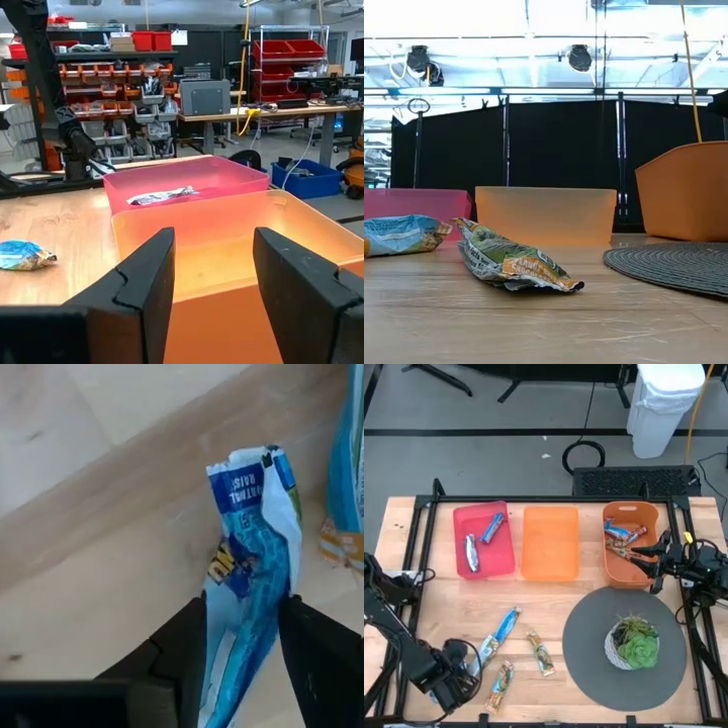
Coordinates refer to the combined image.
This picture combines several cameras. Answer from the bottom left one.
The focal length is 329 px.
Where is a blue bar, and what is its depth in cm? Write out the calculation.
Position in the image: (250, 571)
Opposite edges: (247, 689), (256, 447)
Apparent size = sqrt((256 - 247)**2 + (689 - 447)**2) = 242 px
Real size ~ 7.7 cm
Distance from the camera = focal length * real size / apparent size = 329 * 7.7 / 242 = 10.5 cm
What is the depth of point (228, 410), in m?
0.113
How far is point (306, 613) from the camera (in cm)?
9.0
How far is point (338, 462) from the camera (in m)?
0.101
